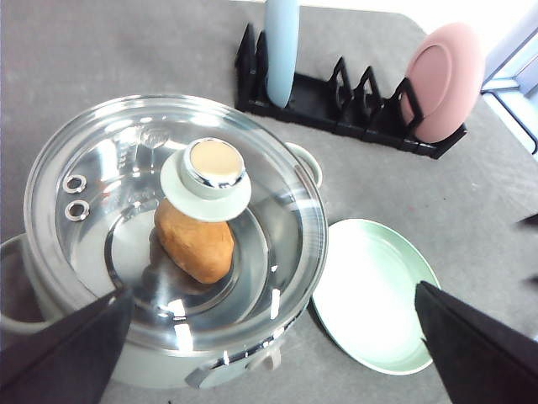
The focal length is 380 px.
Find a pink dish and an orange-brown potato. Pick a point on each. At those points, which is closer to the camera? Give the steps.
Pink dish: at (445, 81), depth: about 60.6 cm
Orange-brown potato: at (197, 247), depth: about 34.8 cm
Depths: 34.8 < 60.6
Closer: orange-brown potato
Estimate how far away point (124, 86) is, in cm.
55.2
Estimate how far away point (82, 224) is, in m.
0.351
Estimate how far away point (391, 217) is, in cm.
61.0
